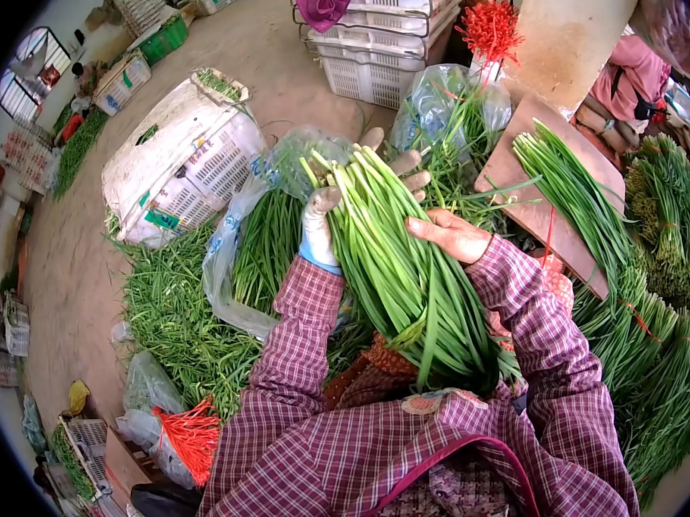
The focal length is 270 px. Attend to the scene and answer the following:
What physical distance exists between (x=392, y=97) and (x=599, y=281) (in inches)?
37.12

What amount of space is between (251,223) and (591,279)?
84.6cm

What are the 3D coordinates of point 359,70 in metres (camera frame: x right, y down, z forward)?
(0.039, -0.707, 0.813)

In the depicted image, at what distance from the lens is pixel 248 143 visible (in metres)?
0.825

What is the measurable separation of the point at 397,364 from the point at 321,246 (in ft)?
0.900

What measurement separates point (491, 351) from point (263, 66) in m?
1.624

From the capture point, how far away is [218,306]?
0.636 meters

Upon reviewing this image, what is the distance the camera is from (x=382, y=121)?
3.139 ft

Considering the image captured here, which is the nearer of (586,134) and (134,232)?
(134,232)

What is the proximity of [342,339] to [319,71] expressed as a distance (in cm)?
117.6

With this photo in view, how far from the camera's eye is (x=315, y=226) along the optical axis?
275 mm

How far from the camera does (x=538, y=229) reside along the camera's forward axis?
421mm

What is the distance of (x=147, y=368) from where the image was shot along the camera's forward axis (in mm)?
706

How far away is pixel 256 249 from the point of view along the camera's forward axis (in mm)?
719

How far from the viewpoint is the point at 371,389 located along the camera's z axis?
420 millimetres

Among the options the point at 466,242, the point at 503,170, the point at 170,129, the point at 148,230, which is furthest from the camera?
the point at 148,230

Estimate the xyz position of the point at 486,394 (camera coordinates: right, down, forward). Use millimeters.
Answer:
(224, 224, 343)

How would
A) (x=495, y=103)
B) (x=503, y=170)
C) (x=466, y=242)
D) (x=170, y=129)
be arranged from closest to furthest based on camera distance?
(x=466, y=242), (x=503, y=170), (x=495, y=103), (x=170, y=129)

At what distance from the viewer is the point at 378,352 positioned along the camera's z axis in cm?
49.8

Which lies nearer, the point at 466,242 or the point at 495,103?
the point at 466,242

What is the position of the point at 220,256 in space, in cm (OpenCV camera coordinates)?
(-34.2, -0.5, 67.0)

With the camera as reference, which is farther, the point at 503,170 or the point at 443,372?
the point at 503,170

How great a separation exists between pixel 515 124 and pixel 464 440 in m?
0.638
